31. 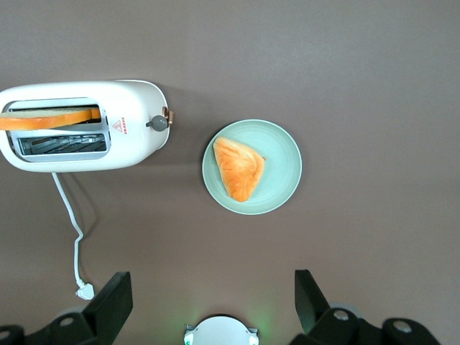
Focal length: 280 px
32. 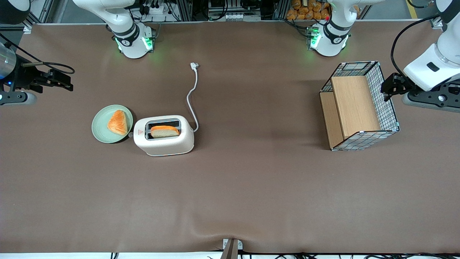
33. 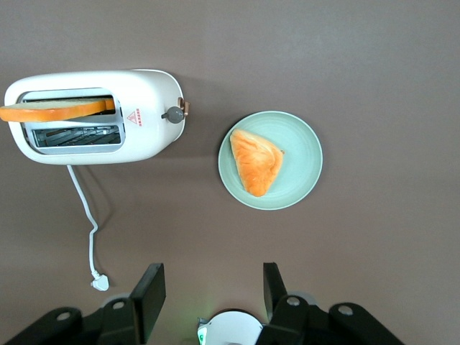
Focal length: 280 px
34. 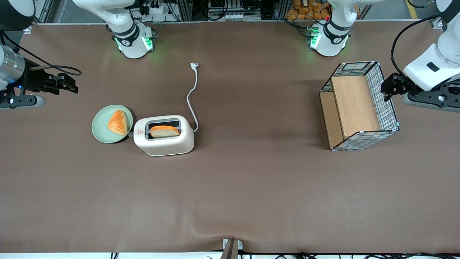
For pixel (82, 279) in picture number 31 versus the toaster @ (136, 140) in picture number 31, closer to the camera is the toaster @ (136, 140) in picture number 31.
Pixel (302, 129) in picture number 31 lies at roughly 55.5 cm from the camera.
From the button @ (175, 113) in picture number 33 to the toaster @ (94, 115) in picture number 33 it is 11.5 cm.
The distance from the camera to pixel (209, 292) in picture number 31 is 67.1 cm.
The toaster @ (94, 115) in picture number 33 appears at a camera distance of 39.0 cm.
